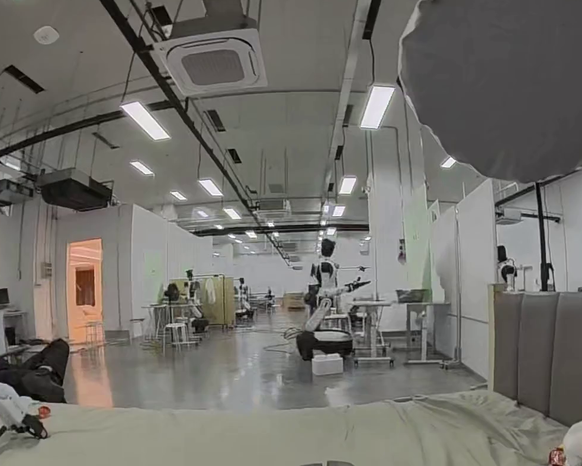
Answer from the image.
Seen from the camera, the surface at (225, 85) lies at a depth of 379 centimeters.
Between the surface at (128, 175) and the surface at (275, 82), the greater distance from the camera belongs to the surface at (128, 175).
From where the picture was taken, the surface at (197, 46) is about 304 centimeters away.
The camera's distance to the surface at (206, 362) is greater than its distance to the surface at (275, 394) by 146 centimeters.
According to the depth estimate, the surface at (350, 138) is 714 centimeters from the camera.
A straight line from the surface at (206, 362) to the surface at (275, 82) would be 508 centimeters long.
